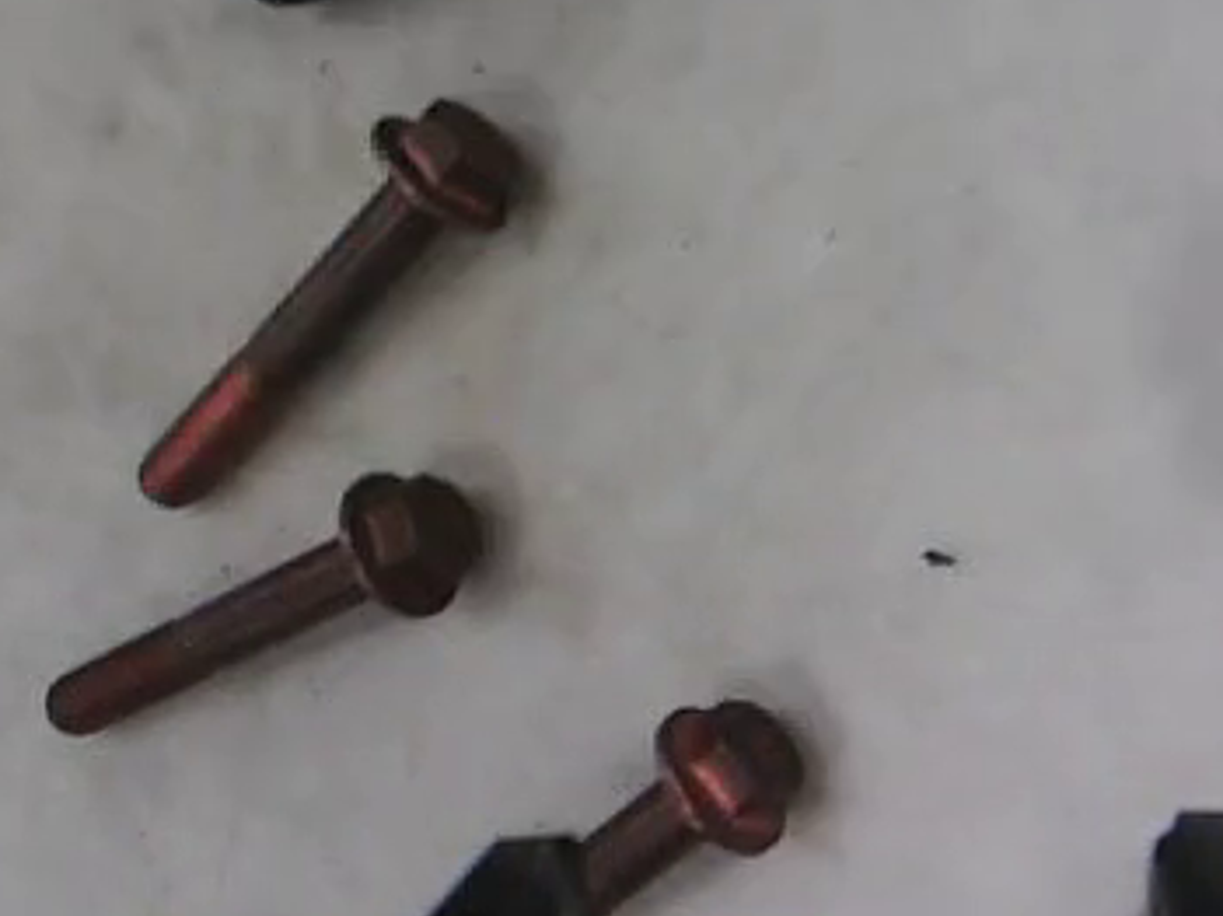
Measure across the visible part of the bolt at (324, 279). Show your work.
Actual size ~ 5.7 cm
Endpoints: (189, 405), (492, 125)
Size in pixels = sqrt((492 - 189)**2 + (405 - 125)**2) = 413 px
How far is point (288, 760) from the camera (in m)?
0.235
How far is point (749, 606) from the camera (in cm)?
21.3
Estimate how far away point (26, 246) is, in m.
0.249
